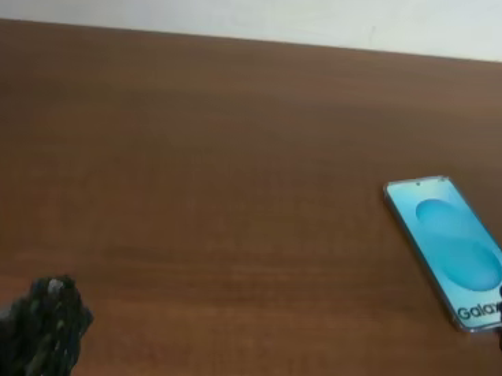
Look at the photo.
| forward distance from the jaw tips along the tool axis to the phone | 20.2 cm. |
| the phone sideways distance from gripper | Right by 13.5 cm. |
